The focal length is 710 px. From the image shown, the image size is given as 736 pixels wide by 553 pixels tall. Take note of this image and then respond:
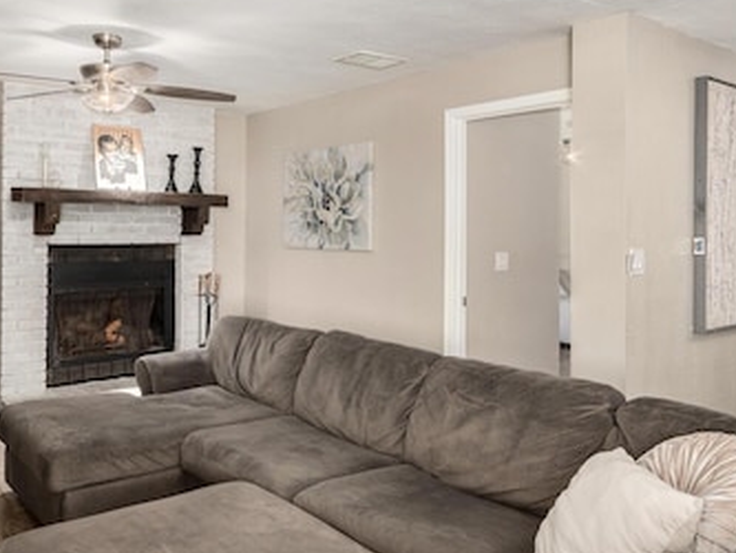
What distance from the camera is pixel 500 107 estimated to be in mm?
3871

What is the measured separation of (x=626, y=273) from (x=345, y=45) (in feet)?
5.82

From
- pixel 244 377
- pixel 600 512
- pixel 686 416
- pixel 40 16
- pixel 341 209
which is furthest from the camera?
pixel 341 209

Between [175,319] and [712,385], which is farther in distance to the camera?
[175,319]

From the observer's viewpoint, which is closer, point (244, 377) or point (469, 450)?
point (469, 450)

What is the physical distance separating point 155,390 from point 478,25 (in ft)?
8.53

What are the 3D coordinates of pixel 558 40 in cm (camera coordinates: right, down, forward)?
(94, -118, 355)

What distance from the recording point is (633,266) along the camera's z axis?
3238 millimetres

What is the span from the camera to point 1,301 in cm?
458

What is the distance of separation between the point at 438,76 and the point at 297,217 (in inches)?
64.4

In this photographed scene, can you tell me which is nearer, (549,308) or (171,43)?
(171,43)

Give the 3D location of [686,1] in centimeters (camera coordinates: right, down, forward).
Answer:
(131, -115, 299)

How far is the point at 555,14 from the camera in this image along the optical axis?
315 cm

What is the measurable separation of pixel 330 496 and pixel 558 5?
2.19m

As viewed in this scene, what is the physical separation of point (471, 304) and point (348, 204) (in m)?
1.11

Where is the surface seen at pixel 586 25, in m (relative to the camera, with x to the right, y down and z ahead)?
(0.99, -1.15, 3.26)

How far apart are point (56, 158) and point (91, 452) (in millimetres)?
2580

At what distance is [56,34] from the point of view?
3.30 metres

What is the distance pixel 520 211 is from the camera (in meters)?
4.68

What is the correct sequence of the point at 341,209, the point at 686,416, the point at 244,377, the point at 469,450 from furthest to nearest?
the point at 341,209 > the point at 244,377 > the point at 469,450 > the point at 686,416

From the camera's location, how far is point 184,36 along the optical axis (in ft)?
11.2

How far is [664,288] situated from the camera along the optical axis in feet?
11.3

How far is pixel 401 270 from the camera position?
4.54 meters
